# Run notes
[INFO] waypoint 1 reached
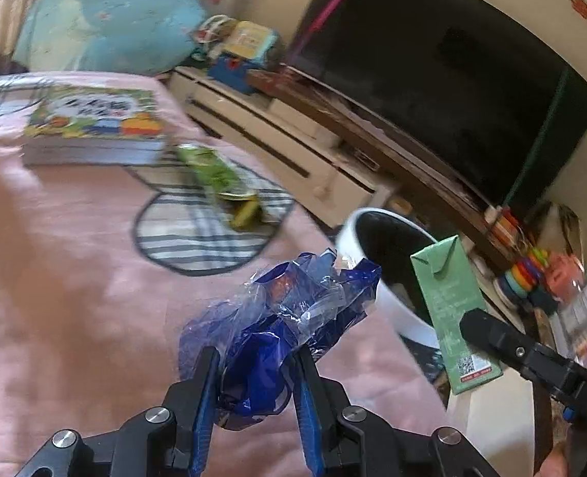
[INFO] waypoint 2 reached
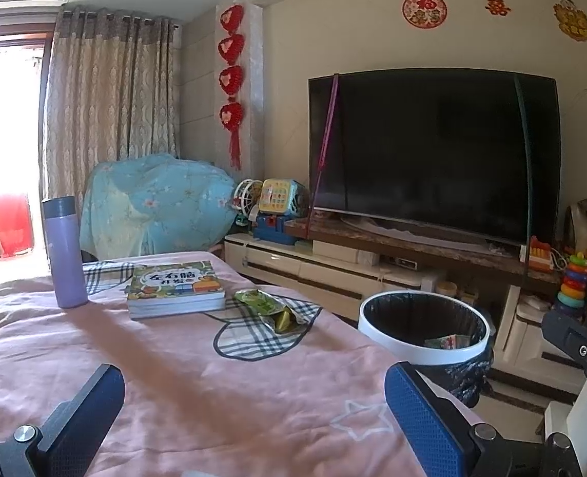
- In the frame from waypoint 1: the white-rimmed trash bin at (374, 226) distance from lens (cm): 42.3
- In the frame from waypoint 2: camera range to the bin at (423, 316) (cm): 53.3
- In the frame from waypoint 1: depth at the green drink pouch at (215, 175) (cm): 31.1
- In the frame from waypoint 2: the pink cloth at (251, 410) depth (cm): 29.0
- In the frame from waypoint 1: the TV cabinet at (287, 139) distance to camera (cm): 115.9
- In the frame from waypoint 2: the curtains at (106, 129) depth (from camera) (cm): 184.1
